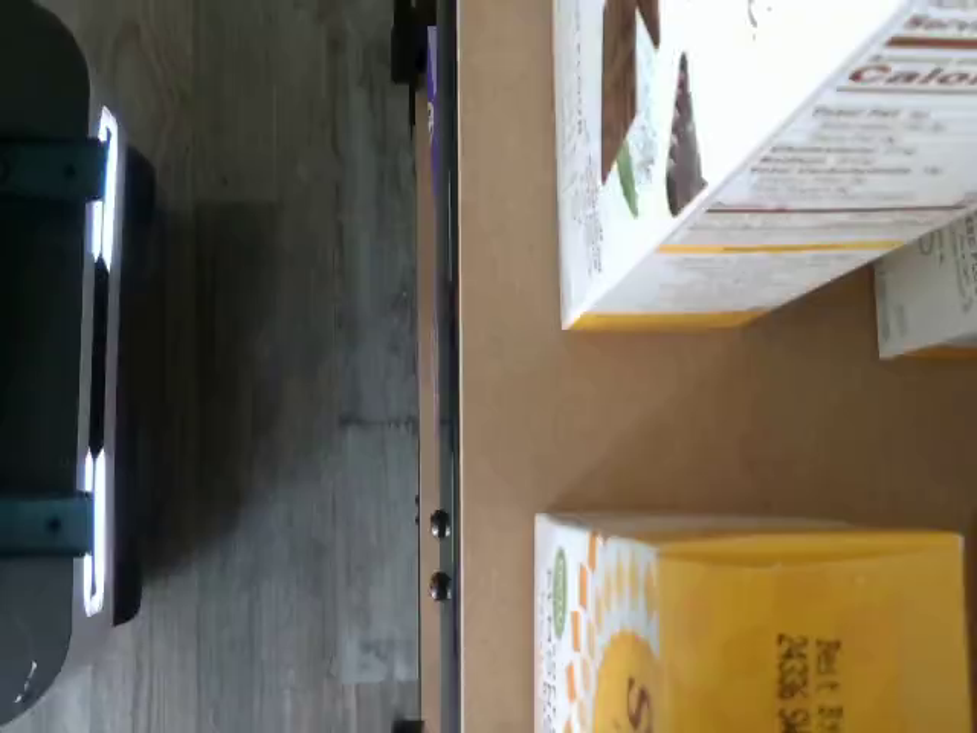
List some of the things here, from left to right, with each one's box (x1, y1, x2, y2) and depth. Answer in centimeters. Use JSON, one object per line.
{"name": "yellow cardboard box", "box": [534, 515, 971, 733], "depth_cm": 13.2}
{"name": "white cardboard box", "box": [554, 0, 977, 328], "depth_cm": 12.9}
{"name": "white cardboard box", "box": [875, 215, 977, 357], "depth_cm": 24.5}

